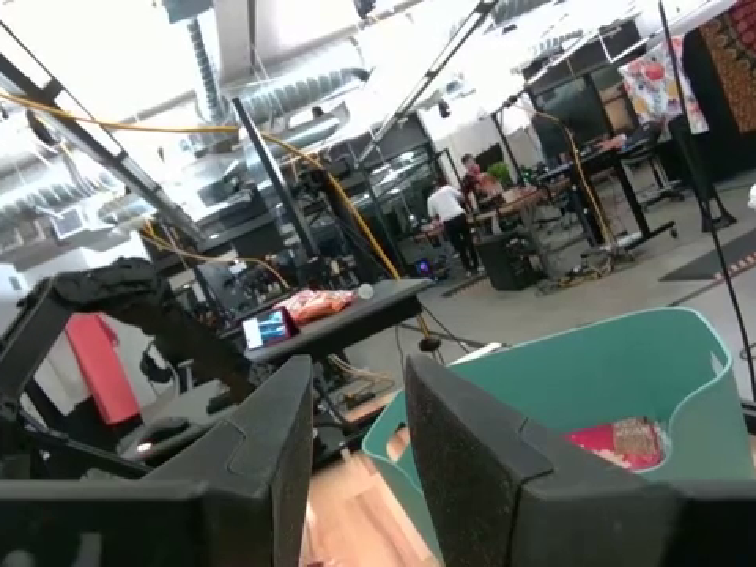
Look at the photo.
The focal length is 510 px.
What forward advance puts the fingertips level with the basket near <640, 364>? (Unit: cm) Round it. ~31 cm
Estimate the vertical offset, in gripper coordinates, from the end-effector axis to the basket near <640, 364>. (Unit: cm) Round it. down 17 cm
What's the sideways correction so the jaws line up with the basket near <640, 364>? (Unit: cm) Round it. right 28 cm
